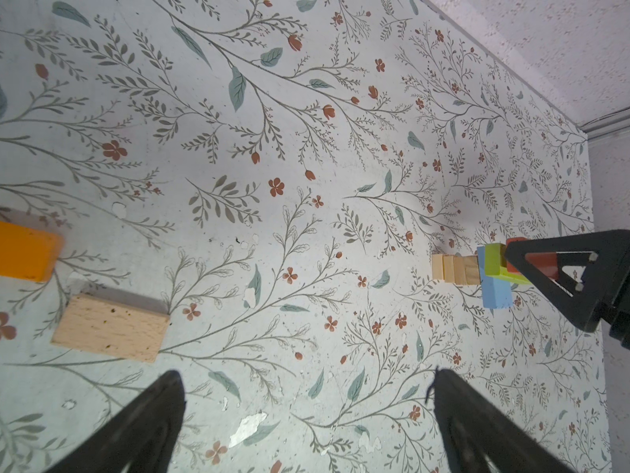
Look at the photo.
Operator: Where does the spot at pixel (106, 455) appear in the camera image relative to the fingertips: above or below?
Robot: below
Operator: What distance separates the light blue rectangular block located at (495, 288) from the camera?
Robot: 0.271 m
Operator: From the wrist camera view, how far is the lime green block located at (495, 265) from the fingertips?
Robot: 0.240 m
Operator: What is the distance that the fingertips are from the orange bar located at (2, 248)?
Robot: 0.198 m
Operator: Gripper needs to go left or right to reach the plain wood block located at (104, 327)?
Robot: left
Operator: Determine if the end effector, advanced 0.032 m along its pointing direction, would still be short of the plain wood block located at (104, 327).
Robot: yes
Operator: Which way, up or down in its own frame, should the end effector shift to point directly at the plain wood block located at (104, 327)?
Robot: down
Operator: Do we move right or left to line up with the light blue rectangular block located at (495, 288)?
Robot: right
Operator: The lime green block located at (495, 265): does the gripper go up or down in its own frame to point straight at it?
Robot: down
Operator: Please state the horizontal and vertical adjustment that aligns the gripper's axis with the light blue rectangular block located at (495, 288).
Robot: 0.188 m right; 0.080 m down
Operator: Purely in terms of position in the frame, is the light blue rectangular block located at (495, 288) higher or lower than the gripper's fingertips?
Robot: higher
